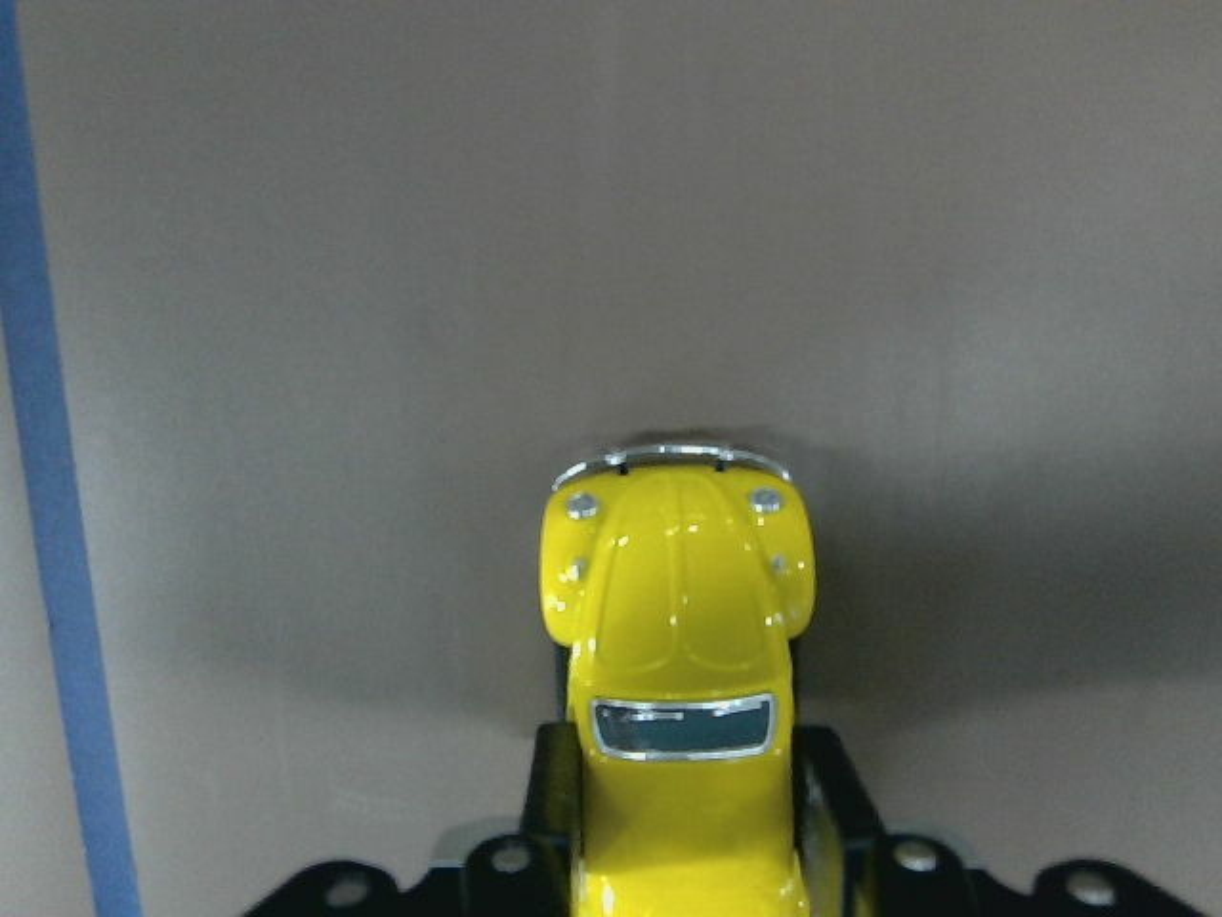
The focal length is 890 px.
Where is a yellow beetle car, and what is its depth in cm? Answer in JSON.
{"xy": [676, 554], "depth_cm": 14.6}
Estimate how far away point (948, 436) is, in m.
0.166
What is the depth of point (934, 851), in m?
0.113
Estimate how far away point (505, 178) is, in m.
0.158
